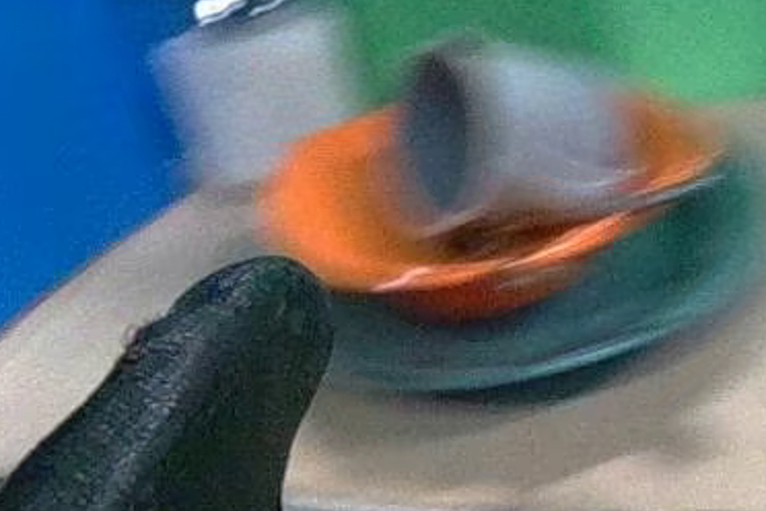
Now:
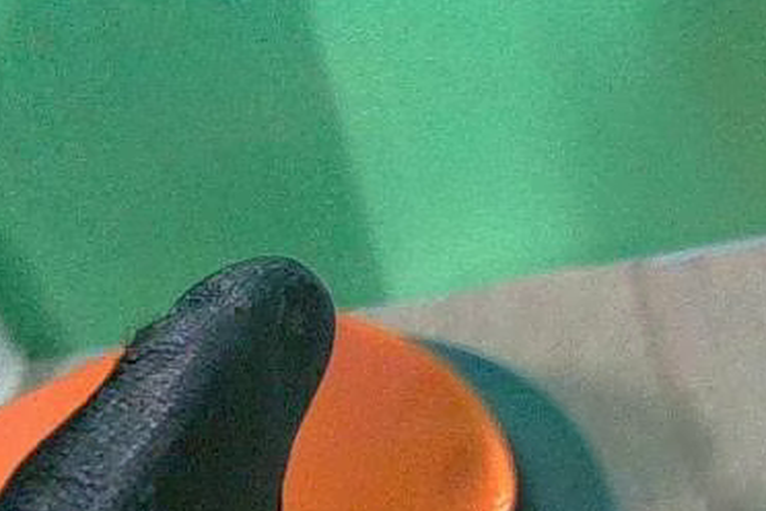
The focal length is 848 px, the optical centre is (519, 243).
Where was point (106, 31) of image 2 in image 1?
out of view
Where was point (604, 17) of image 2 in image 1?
out of view
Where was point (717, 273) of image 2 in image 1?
out of view
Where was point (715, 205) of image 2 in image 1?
out of view
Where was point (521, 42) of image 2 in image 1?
out of view
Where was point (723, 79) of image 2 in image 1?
out of view
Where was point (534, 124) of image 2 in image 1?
out of view
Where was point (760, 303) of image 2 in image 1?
out of view
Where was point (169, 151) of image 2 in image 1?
out of view
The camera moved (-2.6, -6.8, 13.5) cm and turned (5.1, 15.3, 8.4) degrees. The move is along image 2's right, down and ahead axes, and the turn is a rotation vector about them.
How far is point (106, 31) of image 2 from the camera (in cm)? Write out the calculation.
Same point in image 1: out of view, so can't triangulate
Depth: about 35.3 cm
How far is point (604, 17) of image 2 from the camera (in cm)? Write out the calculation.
Same point in image 1: out of view, so can't triangulate
Depth: about 37.0 cm
